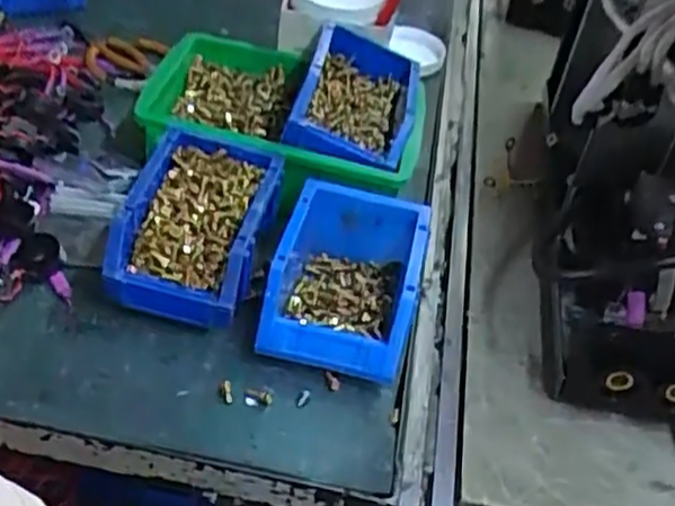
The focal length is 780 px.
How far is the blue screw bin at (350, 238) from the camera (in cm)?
62.0
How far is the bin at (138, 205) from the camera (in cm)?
64.1
